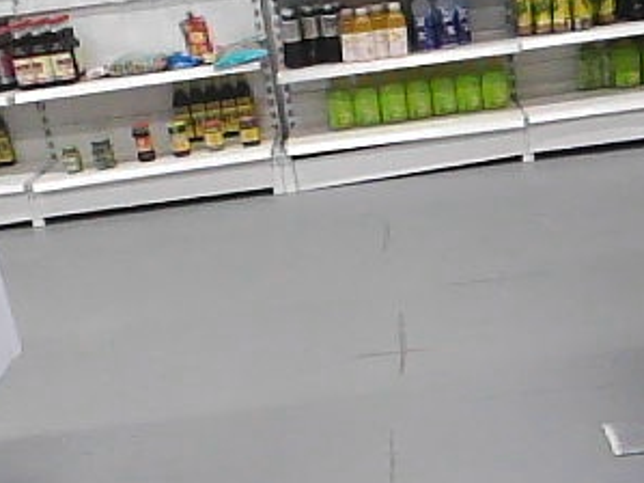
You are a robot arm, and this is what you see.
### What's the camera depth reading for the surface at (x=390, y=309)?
Roughly 9.1 feet

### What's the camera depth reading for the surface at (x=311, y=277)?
Roughly 10.2 feet

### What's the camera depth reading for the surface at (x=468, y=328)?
Roughly 8.5 feet

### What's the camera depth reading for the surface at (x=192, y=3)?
Roughly 13.7 feet

